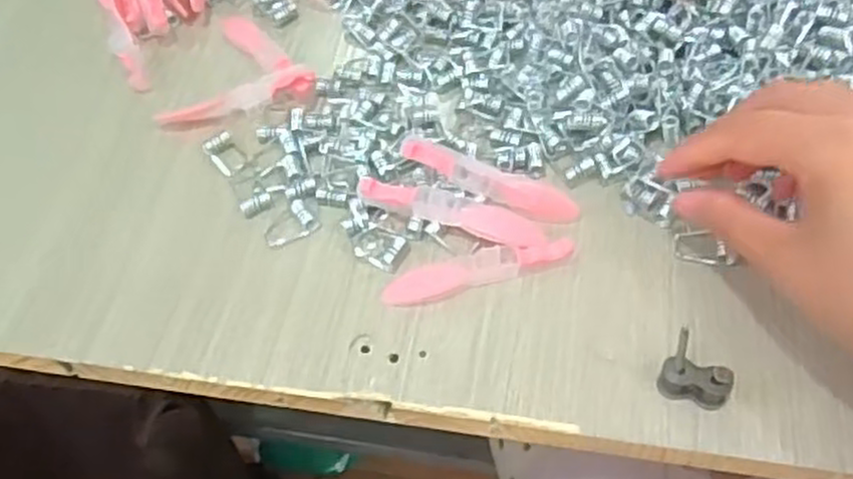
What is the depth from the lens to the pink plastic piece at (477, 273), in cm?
31.2
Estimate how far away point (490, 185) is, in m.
0.321
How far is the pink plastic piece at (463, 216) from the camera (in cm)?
32.2
